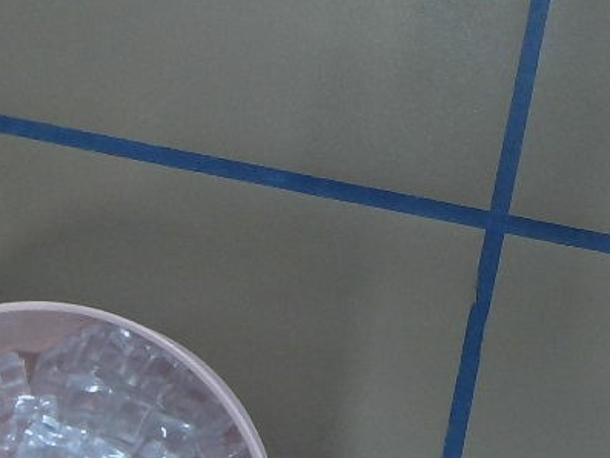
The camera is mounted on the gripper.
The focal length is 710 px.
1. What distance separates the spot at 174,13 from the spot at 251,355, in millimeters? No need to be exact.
194 mm.
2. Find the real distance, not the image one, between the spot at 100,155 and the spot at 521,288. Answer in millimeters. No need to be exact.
240 mm.
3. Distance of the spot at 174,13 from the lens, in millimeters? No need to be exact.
403 mm.
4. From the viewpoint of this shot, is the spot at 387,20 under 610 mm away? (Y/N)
Y.
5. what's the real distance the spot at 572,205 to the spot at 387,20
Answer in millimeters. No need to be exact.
142 mm.
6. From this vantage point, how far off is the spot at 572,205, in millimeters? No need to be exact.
367 mm.
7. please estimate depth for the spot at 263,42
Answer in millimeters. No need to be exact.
395 mm.
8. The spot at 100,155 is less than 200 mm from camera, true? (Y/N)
N.
